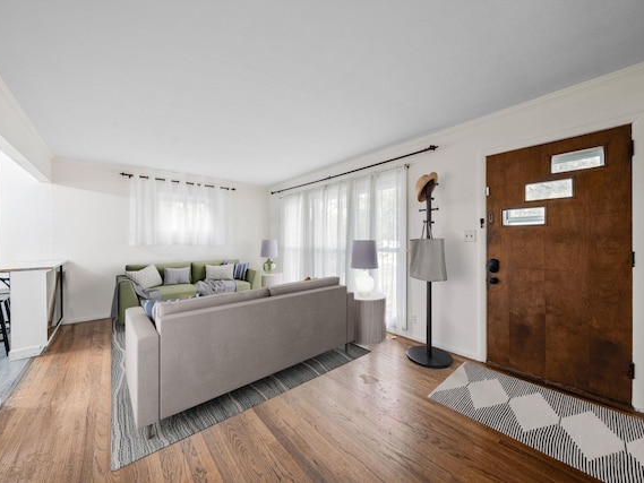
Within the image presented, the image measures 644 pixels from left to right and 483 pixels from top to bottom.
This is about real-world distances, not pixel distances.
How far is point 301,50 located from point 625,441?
3.10m

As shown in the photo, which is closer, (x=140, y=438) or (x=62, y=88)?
(x=140, y=438)

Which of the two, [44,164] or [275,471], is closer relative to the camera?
[275,471]

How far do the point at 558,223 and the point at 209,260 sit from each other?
5.12 meters

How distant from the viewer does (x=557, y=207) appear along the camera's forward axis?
6.93ft

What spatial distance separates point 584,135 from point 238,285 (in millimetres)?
4696

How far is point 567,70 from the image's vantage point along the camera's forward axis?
1.81 meters

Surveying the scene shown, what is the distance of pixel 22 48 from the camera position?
5.39ft

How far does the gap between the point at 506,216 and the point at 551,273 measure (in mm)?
597

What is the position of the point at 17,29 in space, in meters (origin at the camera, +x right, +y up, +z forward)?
(-1.71, 1.19, 1.51)

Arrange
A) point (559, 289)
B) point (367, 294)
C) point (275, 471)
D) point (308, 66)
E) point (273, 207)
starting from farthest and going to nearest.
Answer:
point (273, 207)
point (367, 294)
point (559, 289)
point (308, 66)
point (275, 471)

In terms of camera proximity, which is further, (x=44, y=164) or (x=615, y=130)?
(x=44, y=164)

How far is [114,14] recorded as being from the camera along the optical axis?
4.55ft

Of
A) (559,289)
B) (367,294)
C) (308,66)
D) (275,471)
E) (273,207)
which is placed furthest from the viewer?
(273,207)

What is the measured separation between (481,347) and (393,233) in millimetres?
1561

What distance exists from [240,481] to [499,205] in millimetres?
2850

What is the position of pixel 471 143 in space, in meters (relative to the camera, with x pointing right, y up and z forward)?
(1.54, 1.01, 2.63)

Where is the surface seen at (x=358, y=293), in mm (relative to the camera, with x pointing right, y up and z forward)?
(443, -632, 3138)

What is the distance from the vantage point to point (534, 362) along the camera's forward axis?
87.9 inches

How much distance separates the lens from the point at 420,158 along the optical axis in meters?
3.06

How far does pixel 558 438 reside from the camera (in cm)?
157

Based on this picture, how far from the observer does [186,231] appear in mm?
4790

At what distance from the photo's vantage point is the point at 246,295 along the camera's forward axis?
7.08ft
